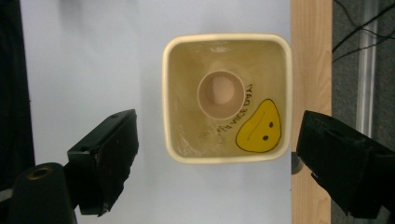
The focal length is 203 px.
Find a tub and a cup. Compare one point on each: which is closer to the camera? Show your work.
Tub: at (177, 116), depth ≈ 27.4 cm
Cup: at (221, 93), depth ≈ 38.2 cm
Comparison: 27.4 < 38.2
Answer: tub
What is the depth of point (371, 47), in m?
1.050
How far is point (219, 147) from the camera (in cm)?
28.9
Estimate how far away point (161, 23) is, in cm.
38.0
